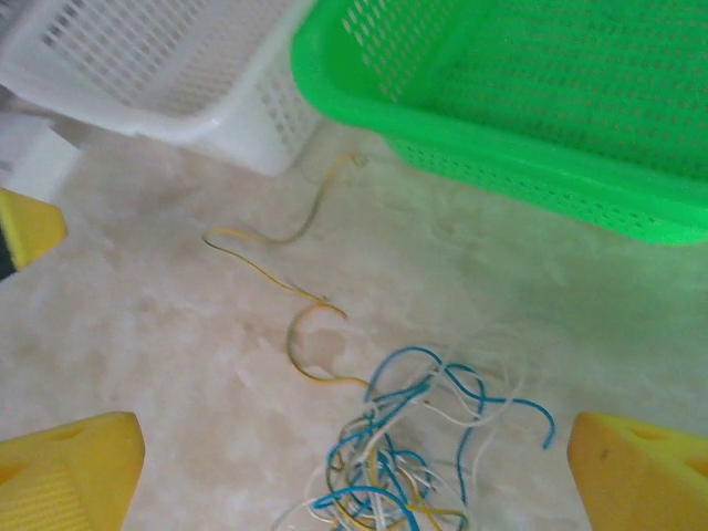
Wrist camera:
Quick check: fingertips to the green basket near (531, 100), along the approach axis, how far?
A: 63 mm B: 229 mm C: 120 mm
B

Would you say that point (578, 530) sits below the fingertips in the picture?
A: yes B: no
A

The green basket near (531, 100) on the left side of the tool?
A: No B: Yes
A

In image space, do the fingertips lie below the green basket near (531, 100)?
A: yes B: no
A

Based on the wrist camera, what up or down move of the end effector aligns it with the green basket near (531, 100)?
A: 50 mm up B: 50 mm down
A

